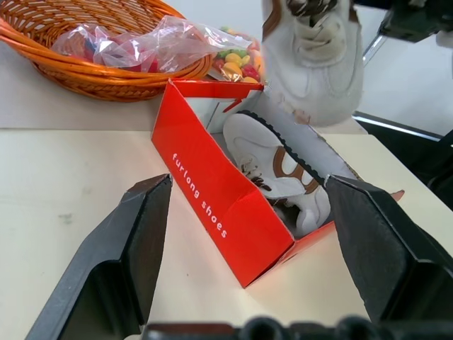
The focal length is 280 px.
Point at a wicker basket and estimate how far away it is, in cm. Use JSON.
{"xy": [32, 24], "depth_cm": 33.6}
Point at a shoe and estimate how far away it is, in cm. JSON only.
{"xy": [312, 37], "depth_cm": 17.3}
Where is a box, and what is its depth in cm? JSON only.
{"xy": [253, 241], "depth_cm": 21.6}
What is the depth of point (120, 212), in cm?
7.3
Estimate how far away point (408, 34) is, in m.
0.173
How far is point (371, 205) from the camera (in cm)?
7.4
